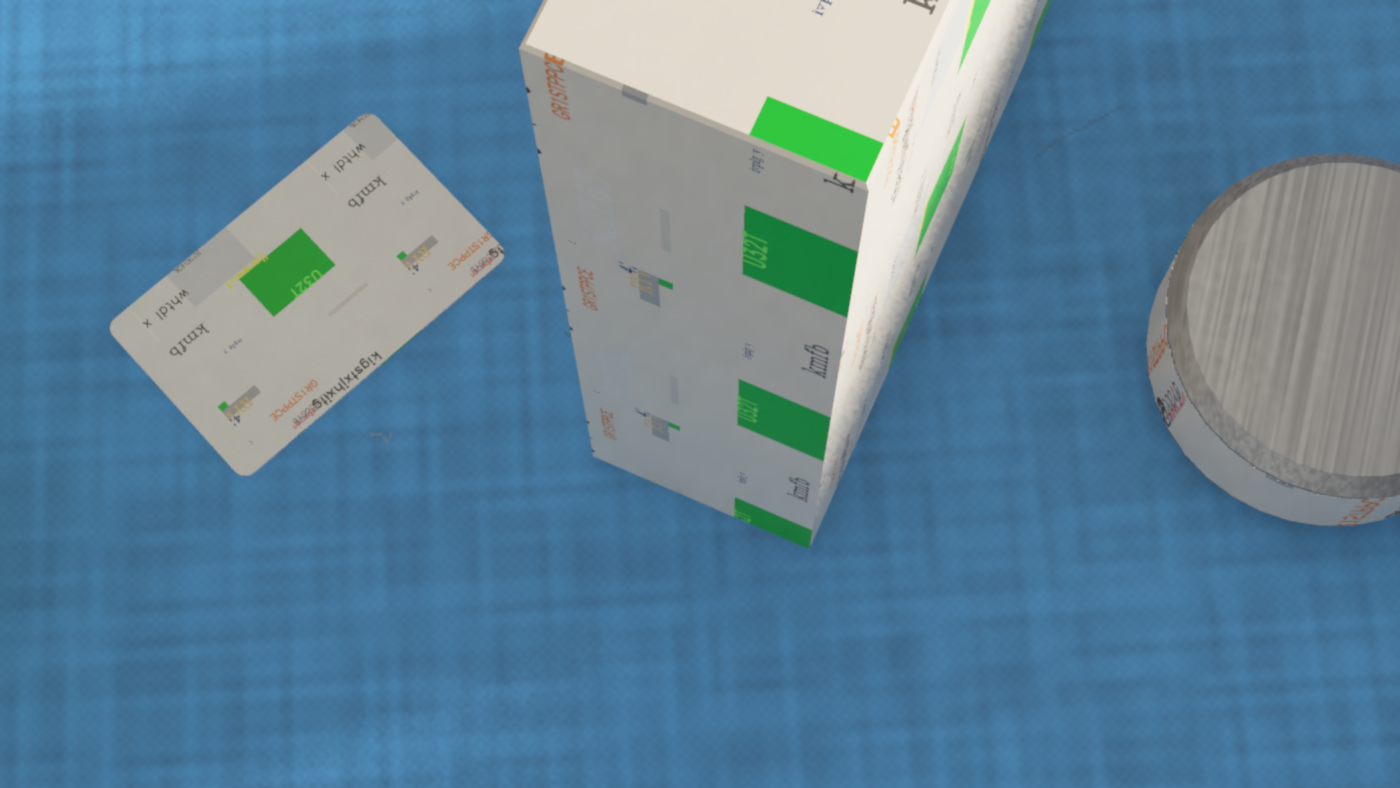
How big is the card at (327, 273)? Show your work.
True size ≈ 8.6 cm
Edge pixels: (175, 404), (437, 180)
Size in pixels = sqrt((437 - 175)^2 + (404 - 180)^2) = 345 px
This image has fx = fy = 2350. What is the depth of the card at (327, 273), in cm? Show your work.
Distance = focal length * true size / size in pixels = 2350 * 8.6 / 345 = 58.6 cm
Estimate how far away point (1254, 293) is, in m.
0.547
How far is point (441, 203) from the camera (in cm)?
59.1
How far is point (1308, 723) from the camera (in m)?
0.552
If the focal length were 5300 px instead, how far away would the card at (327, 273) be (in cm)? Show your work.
Distance = focal length * true size / size in pixels = 5300 * 8.6 / 345 = 132.1 cm
